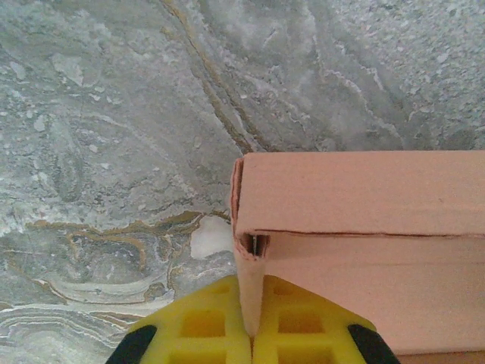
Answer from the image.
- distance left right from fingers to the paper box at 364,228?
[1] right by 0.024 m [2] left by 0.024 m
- 1
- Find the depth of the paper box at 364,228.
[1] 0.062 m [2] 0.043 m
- 1
